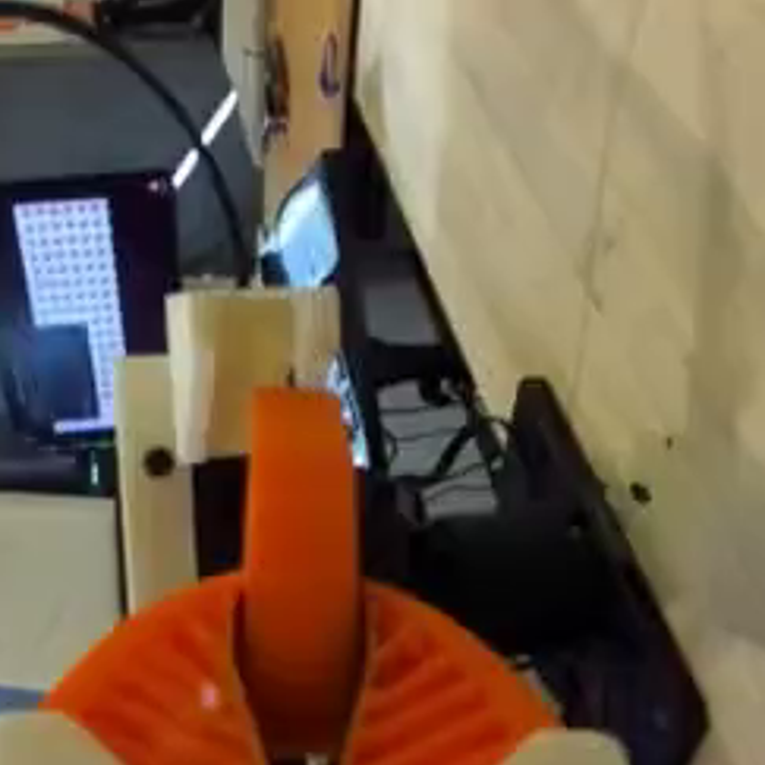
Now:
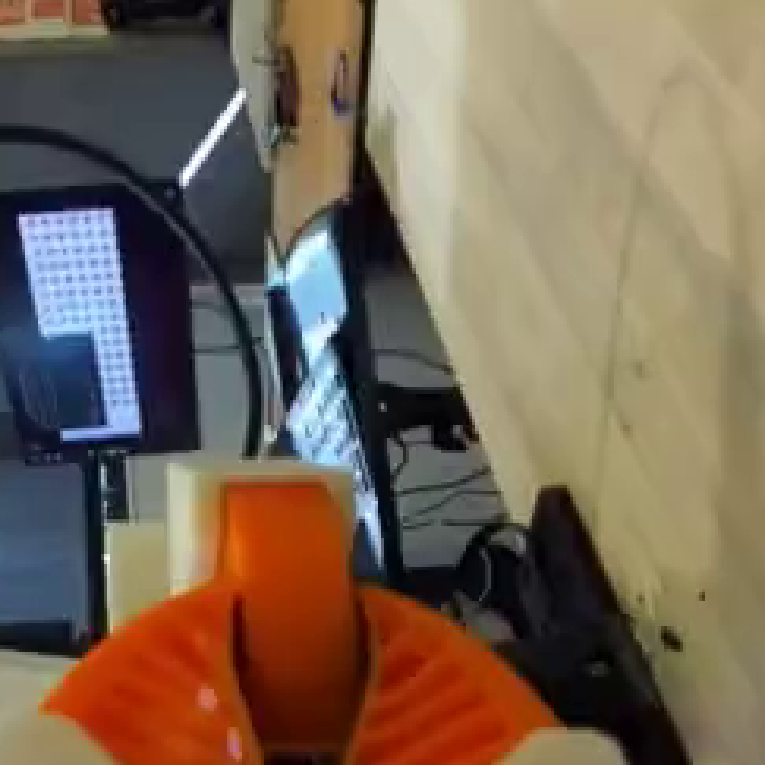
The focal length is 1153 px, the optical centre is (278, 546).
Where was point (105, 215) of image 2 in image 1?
[99, 205]
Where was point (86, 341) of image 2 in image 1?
[80, 331]
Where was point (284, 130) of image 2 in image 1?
[275, 120]
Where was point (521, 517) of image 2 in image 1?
[502, 412]
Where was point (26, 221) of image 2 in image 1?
[22, 211]
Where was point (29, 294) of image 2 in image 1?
[25, 284]
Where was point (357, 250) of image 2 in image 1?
[346, 200]
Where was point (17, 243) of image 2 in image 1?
[13, 234]
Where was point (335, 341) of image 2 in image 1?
[325, 288]
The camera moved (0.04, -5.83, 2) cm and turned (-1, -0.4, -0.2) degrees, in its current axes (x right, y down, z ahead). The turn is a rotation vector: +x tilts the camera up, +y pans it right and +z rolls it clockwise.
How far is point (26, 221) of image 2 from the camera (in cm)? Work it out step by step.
In image 1: (22, 211)
Lens distortion: small
With the camera's turn undone = (22, 211) rotated by (1, 0.4, 0.2) degrees = (30, 189)
Disparity in y = 189 − 221 = -32 px
Pixels from centre = 189 − 546 = -357 px
Depth = (focal length × move down − pixels from centre × move ahead) ÷ disparity = (1153 × (-5.83) − (-357) × 2) ÷ (-32) = (-6721.99 − (-714)) ÷ (-32) = -6007.99 ÷ (-32) = 187.7 cm
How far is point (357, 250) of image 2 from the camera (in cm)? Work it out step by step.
In image 1: (346, 200)
Lens distortion: small
With the camera's turn undone = (346, 200) rotated by (1, 0.4, 0.2) degrees = (356, 178)
Disparity in y = 178 − 250 = -72 px
Pixels from centre = 178 − 546 = -368 px
Depth = (focal length × move down − pixels from centre × move ahead) ÷ disparity = (1153 × (-5.83) − (-368) × 2) ÷ (-72) = (-6721.99 − (-736)) ÷ (-72) = -5985.99 ÷ (-72) = 83.1 cm
